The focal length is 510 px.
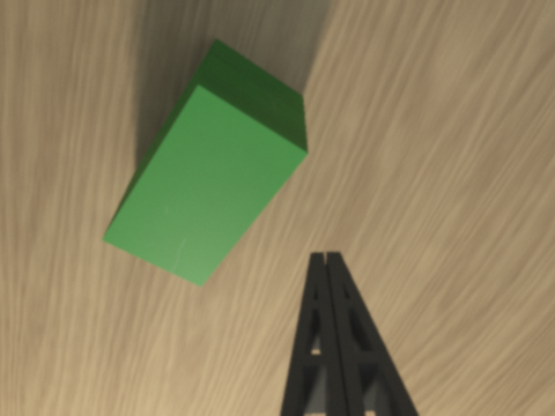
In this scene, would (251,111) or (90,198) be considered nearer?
(251,111)

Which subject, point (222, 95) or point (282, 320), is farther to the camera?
point (282, 320)

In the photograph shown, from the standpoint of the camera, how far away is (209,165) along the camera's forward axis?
0.162m

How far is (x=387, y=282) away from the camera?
253 mm

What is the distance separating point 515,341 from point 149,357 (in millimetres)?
201

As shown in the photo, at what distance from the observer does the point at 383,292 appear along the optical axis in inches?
10.10

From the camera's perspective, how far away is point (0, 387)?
0.982 ft

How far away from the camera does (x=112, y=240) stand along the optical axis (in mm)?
179

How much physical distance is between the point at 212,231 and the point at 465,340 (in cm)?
17.2

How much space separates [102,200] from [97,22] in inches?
3.01

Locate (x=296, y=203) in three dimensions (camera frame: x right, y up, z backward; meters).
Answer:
(0.009, 0.002, -0.227)

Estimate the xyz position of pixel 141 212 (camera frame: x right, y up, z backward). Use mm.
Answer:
(-45, -1, -172)

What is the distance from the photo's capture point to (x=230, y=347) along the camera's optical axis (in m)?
0.280

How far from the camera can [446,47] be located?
0.188 meters

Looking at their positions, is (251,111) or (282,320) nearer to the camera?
(251,111)

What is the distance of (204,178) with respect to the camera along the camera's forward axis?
165 millimetres

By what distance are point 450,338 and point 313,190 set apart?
0.122m
